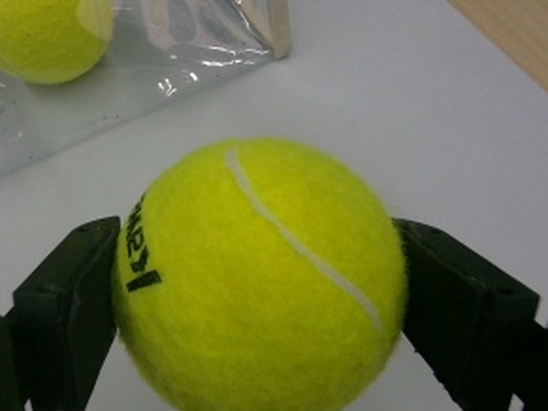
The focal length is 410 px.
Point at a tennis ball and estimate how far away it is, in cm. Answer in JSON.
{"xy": [260, 272], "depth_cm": 6.9}
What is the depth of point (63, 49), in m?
0.181
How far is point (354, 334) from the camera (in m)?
0.071
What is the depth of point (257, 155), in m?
0.079
